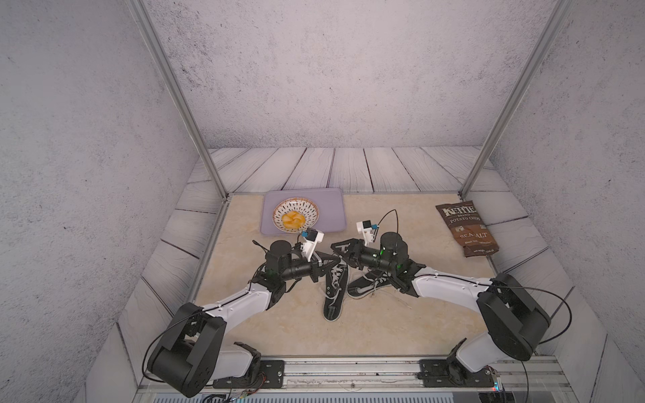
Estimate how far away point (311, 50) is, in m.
0.809
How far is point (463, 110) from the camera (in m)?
0.958
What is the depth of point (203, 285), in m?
0.950
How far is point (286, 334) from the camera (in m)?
0.828
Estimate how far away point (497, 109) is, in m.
0.952
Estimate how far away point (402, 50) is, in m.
0.807
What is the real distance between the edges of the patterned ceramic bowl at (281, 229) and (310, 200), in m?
0.187
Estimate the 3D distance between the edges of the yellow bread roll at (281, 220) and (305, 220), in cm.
10.5
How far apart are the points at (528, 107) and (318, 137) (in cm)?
74.7
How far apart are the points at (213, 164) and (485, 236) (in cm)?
120.7
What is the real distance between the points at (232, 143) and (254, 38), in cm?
40.8
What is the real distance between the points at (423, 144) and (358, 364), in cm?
85.9
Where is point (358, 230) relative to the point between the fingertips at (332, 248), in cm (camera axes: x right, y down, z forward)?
8.1, -5.6, -0.3
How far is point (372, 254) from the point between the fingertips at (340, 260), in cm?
10.8
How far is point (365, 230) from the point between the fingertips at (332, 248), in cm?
11.8
